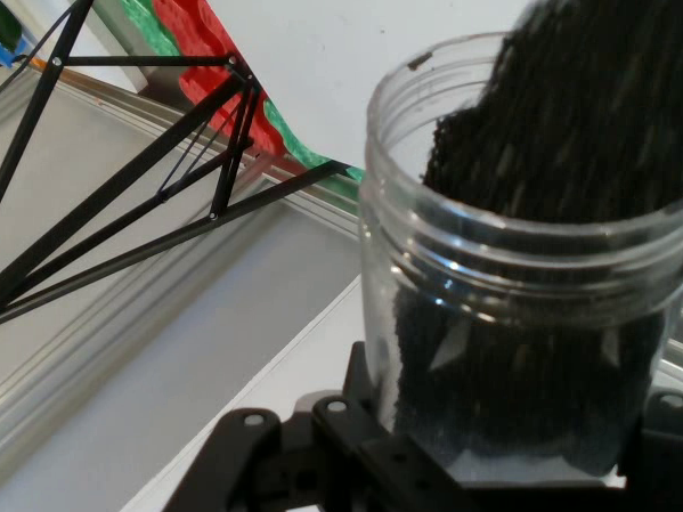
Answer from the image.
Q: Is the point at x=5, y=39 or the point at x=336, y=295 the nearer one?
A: The point at x=336, y=295, I think.
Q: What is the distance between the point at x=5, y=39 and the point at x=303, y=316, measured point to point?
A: approx 1325 mm
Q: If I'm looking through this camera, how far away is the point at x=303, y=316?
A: 885 mm or so.
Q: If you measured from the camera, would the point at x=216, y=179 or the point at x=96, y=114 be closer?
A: Pretty sure it's the point at x=216, y=179.
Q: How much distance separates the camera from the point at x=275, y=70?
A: It's roughly 658 mm from the lens.
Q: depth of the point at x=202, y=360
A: I'd say 918 mm.
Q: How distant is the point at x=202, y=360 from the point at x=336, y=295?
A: approx 202 mm
